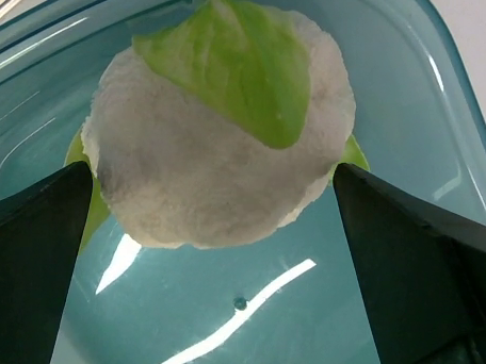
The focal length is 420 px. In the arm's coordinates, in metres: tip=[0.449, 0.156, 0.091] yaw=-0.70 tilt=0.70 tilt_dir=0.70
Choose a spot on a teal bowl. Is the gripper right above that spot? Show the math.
Teal bowl: pixel (433, 76)
Spot straight below the gripper: (216, 176)
Offset right in the image ≈ 0.137 m
Offset up in the image ≈ 0.032 m
Image right, in the arm's axes = (cos(yaw), sin(yaw)) = (cos(-0.70), sin(-0.70)) = (0.765, -0.644)
Image up, in the arm's axes = (-sin(yaw), cos(yaw)) = (0.644, 0.765)
Move = offset right · image right + offset up · image up = 0.137 · (0.765, -0.644) + 0.032 · (0.644, 0.765) = (0.125, -0.064) m
Goal = tip + move = (0.449, 0.156) + (0.125, -0.064) = (0.574, 0.092) m
Length of the move = √(0.125² + (-0.064)²) = 0.140 m
Lined up (within 0.02 m)? 0.140 ≥ 0.02, so no
